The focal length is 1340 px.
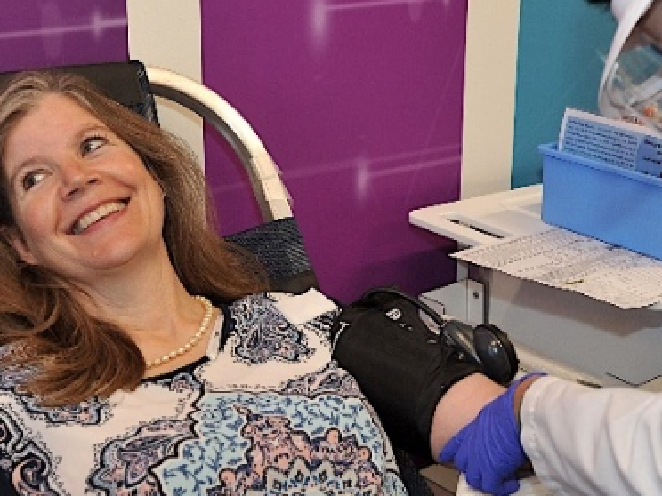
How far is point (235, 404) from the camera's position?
1.68m

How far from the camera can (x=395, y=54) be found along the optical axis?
2.43 meters

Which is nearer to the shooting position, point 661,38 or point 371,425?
point 661,38

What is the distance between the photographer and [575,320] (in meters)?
2.21

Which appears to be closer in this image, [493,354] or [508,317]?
[493,354]

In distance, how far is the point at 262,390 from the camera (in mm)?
1748

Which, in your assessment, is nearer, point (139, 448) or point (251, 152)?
point (139, 448)

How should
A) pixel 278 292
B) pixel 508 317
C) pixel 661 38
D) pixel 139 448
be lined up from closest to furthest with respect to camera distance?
pixel 661 38 → pixel 139 448 → pixel 278 292 → pixel 508 317

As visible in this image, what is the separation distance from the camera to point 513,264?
2110mm

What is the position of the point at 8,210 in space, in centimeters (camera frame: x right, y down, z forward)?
(-43, -5, 180)

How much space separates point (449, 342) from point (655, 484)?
0.61 metres

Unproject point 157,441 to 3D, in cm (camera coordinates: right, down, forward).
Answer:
(-21, 23, 162)

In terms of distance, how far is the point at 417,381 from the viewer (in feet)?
5.89

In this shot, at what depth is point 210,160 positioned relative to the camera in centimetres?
227

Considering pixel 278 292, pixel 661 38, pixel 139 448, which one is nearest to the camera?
pixel 661 38

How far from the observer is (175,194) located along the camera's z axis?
196 cm

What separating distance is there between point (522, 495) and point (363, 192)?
0.97m

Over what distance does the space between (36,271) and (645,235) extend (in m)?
0.96

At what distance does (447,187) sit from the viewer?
102 inches

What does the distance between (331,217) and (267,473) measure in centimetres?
88

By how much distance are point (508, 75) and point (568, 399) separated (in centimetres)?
127

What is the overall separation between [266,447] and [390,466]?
189 mm

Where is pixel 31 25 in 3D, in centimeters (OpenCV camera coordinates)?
(-45, -33, 204)
